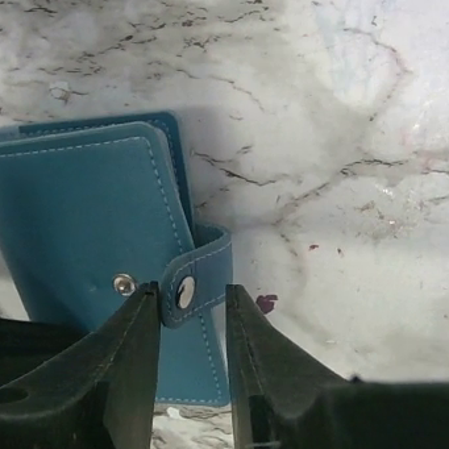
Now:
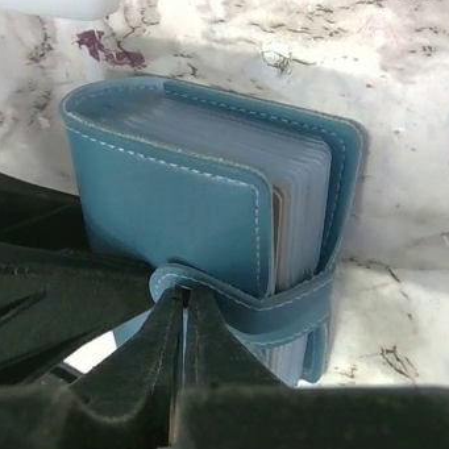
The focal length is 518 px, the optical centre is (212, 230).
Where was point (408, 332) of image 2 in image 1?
hidden
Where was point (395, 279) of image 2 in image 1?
hidden
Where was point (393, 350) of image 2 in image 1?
hidden
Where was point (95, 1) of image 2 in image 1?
out of view
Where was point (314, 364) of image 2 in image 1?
hidden
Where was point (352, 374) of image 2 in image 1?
hidden
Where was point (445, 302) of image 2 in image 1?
hidden
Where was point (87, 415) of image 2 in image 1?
on the gripper
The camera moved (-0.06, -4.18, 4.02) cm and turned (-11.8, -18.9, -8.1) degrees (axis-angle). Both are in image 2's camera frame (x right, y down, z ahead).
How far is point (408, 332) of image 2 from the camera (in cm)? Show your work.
Same point in image 1: hidden, so can't triangulate
Estimated depth ~ 15.1 cm
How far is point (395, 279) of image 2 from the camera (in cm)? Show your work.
Same point in image 1: hidden, so can't triangulate
Estimated depth ~ 14.2 cm
